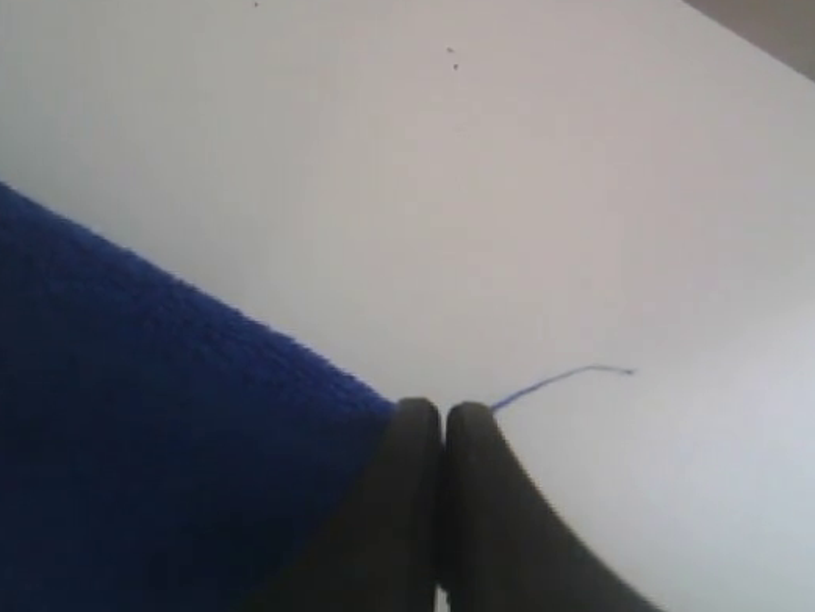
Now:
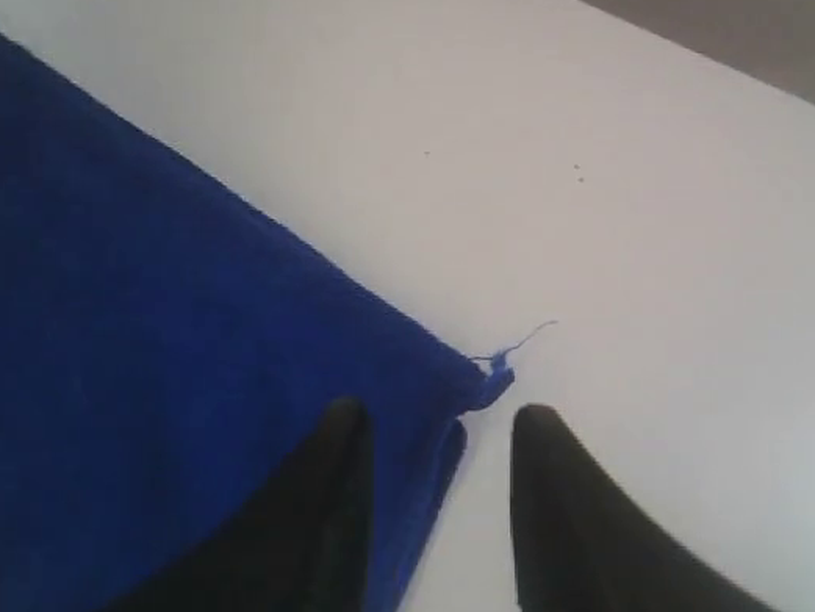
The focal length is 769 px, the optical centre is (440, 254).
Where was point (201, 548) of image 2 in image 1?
on the gripper
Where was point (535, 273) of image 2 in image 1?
[372, 164]
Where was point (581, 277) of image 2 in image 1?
[430, 176]
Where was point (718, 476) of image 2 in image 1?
[587, 428]
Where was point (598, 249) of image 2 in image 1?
[453, 144]
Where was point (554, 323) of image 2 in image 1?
[393, 228]
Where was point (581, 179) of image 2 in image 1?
[436, 59]
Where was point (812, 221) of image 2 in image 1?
[695, 141]
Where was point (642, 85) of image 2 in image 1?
out of view
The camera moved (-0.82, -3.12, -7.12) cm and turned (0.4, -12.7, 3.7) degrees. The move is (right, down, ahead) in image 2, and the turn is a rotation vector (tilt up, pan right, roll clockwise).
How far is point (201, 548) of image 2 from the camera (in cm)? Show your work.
Match in image 1: it moves with the camera, so can't triangulate
Depth by eye ≈ 7.6 cm
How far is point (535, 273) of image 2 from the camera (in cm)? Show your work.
Match in image 1: (372, 164)
Lens distortion: small
Corrected for the turn = (372, 164) rotated by (-0.4, 12.7, -3.7) degrees = (538, 168)
Parallax in y = 168 - 273 = -105 px
Pixels from centre = 168 - 254 = -86 px
Depth = (focal length * move down - pixels from centre * move ahead) / parallax = (769 * (-3.12) - (-86) * (-7.12)) / (-105) = (-2399.28 - 612.32) / (-105) = -3011.6 / (-105) = 28.7 cm
